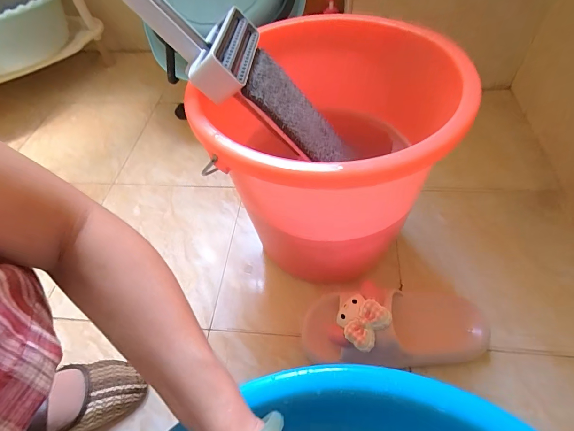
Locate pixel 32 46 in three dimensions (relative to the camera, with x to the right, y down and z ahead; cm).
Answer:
(-61.2, -40.5, 79.3)

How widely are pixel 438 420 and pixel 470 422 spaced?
0.025 meters

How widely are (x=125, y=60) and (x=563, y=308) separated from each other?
4.067 ft

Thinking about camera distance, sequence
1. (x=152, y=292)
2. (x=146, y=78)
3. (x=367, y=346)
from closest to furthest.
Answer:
(x=152, y=292) < (x=367, y=346) < (x=146, y=78)

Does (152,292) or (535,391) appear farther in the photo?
(535,391)

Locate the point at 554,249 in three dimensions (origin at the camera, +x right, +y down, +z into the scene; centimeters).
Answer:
(44.4, 5.7, 53.8)

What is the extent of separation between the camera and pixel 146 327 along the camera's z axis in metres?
0.244

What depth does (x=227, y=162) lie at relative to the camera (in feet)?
1.030

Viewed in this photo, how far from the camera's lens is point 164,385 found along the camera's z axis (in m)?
0.246

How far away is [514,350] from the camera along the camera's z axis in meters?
0.457

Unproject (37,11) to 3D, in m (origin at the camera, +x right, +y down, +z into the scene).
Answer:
(-0.588, -0.482, 0.778)

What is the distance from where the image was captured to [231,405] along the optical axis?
239mm

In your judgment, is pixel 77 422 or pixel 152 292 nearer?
pixel 152 292

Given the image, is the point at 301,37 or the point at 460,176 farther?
the point at 460,176

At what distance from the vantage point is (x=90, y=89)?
3.118ft

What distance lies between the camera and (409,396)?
0.285 meters

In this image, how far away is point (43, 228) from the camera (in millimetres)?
222

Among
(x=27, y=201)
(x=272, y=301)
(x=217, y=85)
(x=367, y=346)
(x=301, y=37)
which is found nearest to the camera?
(x=27, y=201)

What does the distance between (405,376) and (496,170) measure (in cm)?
50.9

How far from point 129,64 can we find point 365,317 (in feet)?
3.452

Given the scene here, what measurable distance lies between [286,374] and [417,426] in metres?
0.126

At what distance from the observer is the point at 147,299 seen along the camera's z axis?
0.255m

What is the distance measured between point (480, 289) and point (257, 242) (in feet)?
1.230
